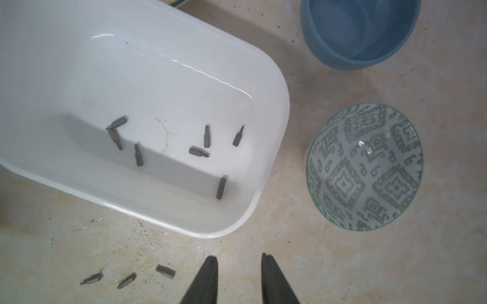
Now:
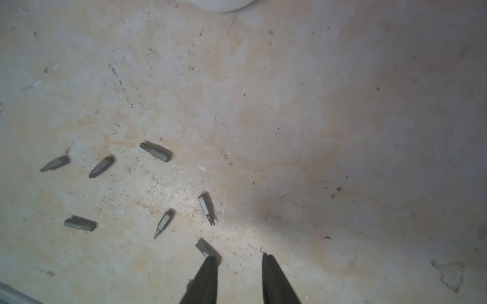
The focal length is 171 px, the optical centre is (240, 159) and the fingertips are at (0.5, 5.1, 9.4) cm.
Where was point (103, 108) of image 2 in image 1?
[131, 244]
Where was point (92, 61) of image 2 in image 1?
[127, 217]
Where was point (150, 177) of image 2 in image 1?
[159, 286]
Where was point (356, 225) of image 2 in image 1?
out of view
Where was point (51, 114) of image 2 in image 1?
[92, 247]
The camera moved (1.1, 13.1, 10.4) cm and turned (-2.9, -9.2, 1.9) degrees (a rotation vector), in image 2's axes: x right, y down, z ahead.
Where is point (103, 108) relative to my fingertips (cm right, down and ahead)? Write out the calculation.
Match in image 1: (131, 244)
Lens distortion: small, but non-square pixels can throw off triangulation
Depth ≈ 13.5 cm
Right of the camera ≈ -10.8 cm
Down from the camera ≈ -3.8 cm
Offset = (right, down, depth) − fingertips = (-10.8, -3.8, 13.5) − (0.5, 5.1, 9.4) = (-11.3, -8.9, 4.1) cm
Between the fingers? no
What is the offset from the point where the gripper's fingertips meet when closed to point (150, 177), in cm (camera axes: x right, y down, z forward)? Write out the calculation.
Match in image 1: (159, 286)
Lens distortion: small, but non-square pixels can throw off triangulation
Depth ≈ 13.9 cm
Right of the camera = (x − centre x) × depth / focal length = (150 − 240) × 13.9 / 171 = -7.3 cm
Down from the camera = (y − centre y) × depth / focal length = (177 − 159) × 13.9 / 171 = 1.5 cm
Offset = (right, down, depth) − fingertips = (-7.3, 1.5, 13.9) − (0.5, 5.1, 9.4) = (-7.8, -3.6, 4.5) cm
Between the fingers? no
